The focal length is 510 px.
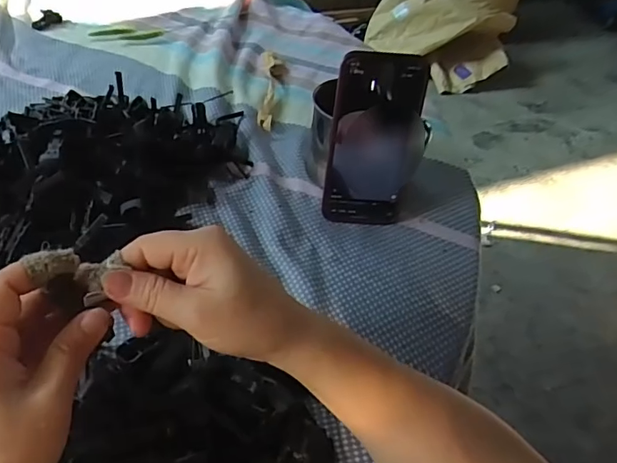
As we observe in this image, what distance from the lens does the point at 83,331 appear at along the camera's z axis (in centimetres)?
24.7

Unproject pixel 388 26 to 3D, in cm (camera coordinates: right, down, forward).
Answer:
(42.1, -109.5, 276.0)

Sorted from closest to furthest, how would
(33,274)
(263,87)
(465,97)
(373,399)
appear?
(33,274) < (373,399) < (263,87) < (465,97)

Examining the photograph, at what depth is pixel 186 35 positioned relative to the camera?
786 mm

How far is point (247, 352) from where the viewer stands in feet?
0.861

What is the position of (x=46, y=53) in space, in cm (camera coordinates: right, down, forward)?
(-38.6, -26.2, 71.3)

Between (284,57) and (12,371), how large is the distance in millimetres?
637

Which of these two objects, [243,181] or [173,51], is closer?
[243,181]

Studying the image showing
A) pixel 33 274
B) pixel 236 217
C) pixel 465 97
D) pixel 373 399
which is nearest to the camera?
pixel 33 274

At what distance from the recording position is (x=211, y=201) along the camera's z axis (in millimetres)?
508

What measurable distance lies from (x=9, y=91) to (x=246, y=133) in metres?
0.330

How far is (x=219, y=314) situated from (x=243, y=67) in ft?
1.769

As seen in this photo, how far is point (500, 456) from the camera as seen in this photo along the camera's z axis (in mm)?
318

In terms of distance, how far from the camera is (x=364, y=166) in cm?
48.8

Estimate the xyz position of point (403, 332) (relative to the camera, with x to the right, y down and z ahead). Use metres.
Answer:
(0.077, 0.083, 0.424)

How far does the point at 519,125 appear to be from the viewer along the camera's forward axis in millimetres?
2516

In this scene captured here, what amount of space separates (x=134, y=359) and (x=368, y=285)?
211 mm

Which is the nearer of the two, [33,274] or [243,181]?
[33,274]

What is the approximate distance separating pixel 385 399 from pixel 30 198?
1.093 feet

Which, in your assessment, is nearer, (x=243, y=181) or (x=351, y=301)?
(x=351, y=301)

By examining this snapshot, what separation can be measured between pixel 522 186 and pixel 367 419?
6.939 feet

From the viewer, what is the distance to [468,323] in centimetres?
44.0

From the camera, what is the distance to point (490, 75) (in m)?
2.622
